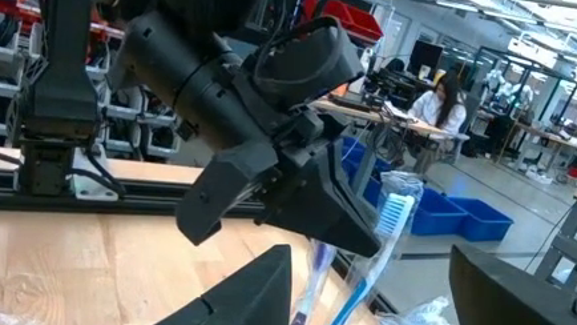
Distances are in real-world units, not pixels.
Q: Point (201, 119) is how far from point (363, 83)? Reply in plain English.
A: The distance from point (363, 83) to point (201, 119) is 3.05 m.
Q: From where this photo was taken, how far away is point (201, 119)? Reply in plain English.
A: The depth of point (201, 119) is 0.26 m.
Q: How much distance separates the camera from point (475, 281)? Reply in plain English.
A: From the viewpoint of this photo, point (475, 281) is 0.09 m away.
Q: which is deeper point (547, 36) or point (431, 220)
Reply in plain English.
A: Seen from the camera, of point (547, 36) and point (431, 220) the further one is point (547, 36).
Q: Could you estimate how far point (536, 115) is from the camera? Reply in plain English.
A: Relative to the camera, point (536, 115) sits at a depth of 5.09 m.
